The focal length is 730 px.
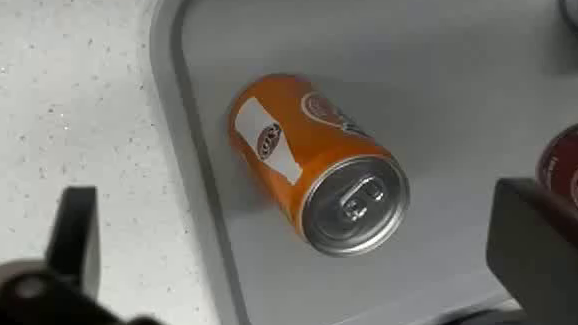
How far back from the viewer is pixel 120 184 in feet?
1.350

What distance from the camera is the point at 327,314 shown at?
1.696ft

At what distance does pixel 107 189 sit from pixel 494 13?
250 millimetres

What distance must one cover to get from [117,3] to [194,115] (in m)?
0.076

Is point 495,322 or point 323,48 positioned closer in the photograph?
point 323,48

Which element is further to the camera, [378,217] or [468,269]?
[468,269]

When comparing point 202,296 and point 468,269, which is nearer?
point 202,296

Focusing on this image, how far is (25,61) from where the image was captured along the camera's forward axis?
35.8cm

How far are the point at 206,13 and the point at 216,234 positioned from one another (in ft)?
0.437

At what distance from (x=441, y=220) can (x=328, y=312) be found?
9.8 centimetres

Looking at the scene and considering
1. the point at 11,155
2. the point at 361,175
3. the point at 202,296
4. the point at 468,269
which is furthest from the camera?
the point at 468,269

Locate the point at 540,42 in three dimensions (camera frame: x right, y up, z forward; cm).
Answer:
(15.0, 7.4, 47.8)

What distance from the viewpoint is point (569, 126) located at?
0.519m

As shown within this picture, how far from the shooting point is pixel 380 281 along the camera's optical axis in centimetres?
52.1

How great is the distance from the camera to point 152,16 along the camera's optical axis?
0.374 metres

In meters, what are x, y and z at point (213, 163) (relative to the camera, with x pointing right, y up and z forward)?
(-0.045, -0.001, 0.427)

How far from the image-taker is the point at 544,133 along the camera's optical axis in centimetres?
51.4

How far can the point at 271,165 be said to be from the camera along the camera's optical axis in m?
0.362

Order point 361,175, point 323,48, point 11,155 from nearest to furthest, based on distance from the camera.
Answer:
point 361,175 → point 11,155 → point 323,48

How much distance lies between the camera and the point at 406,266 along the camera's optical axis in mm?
524

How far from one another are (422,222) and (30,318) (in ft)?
1.402

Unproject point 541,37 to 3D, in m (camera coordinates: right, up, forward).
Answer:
(0.151, 0.077, 0.477)

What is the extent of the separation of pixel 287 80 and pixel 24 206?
16.3cm
